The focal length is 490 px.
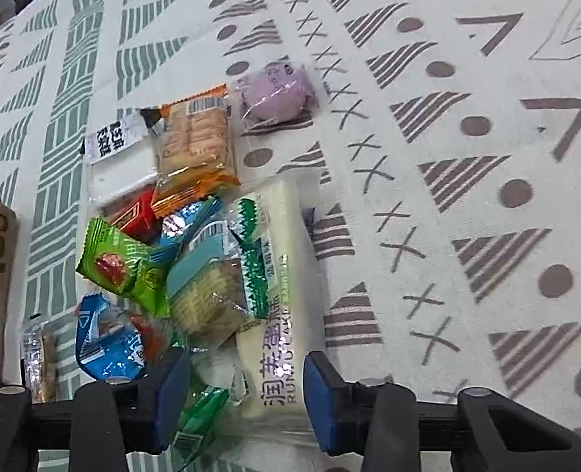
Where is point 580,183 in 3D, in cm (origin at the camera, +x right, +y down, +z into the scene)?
(13.5, -2.4, 19.8)

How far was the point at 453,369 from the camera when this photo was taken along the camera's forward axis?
0.626 ft

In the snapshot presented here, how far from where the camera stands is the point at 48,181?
0.351 meters

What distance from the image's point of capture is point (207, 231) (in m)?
0.219

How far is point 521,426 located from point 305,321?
0.127m

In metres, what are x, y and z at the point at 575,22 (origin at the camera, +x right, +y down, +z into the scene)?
(0.167, -0.122, 0.228)

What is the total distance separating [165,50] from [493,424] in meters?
0.374

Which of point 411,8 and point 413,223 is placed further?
point 411,8

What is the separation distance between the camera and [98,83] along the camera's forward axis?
39.1cm

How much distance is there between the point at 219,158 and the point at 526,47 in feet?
0.605

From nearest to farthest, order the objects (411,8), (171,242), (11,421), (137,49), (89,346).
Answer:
(11,421) < (89,346) < (171,242) < (411,8) < (137,49)

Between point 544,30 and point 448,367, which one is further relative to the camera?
point 544,30

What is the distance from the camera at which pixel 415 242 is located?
8.69 inches

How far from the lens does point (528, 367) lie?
0.177 metres

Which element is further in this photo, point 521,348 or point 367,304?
point 367,304

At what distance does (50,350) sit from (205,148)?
153 millimetres

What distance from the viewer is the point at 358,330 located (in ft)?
0.699

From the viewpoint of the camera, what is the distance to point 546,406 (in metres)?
0.167

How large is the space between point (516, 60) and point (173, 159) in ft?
0.649

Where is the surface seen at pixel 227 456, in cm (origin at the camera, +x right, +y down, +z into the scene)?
(-2.8, 10.2, 21.0)

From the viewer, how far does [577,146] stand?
0.206m

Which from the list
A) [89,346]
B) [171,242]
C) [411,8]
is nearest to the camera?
[89,346]

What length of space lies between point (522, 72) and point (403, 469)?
23.8cm
